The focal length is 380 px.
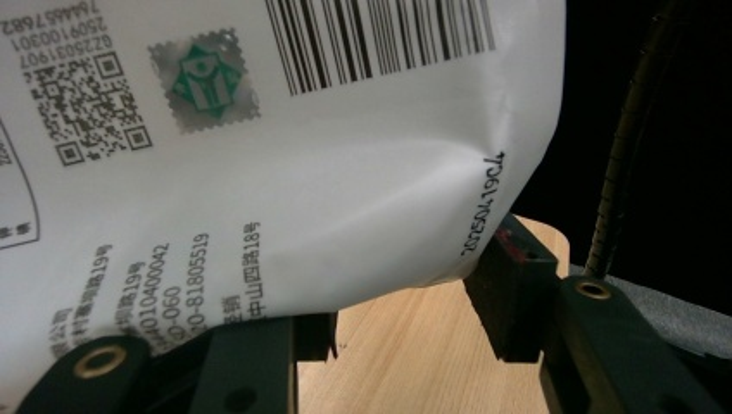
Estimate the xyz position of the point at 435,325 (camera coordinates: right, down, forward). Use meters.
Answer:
(0.044, 0.075, 0.238)

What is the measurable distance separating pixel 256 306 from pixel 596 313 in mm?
57

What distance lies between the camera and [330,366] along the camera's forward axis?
0.207 meters

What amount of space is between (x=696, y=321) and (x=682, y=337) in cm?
9.5

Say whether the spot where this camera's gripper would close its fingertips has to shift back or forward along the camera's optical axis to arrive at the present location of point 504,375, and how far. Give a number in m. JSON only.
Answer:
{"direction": "forward", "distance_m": 0.098}

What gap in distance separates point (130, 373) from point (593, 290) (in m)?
0.079

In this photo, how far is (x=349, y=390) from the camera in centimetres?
19.6

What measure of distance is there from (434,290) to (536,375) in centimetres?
8.0

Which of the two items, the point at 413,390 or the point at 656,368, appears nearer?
the point at 656,368

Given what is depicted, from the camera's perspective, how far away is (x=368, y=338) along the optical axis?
224 millimetres

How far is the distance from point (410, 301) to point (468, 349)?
0.158ft

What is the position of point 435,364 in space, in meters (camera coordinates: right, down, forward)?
(0.040, 0.090, 0.213)

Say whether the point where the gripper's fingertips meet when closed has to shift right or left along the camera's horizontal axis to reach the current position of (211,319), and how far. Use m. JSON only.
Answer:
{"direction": "left", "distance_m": 0.034}

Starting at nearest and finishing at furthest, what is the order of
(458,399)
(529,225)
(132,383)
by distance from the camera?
(132,383), (458,399), (529,225)

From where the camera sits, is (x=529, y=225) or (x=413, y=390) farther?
(x=529, y=225)

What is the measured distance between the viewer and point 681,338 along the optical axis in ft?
3.370

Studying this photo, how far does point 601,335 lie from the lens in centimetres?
5.9

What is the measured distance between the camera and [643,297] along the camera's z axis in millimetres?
1142

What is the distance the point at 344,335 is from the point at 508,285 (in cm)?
16.9

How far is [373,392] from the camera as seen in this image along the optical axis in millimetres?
196

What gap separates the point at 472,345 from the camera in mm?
227

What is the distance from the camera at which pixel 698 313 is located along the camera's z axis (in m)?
1.103

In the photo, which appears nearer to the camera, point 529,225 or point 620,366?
point 620,366

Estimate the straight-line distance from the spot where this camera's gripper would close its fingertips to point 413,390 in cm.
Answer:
12.5

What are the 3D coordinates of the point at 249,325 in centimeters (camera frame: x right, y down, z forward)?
(-1.9, 1.9, 6.1)

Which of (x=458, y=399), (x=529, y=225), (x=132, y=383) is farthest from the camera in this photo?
(x=529, y=225)

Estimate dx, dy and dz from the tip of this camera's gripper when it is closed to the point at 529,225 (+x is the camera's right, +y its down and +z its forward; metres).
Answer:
(0.142, 0.009, 0.234)
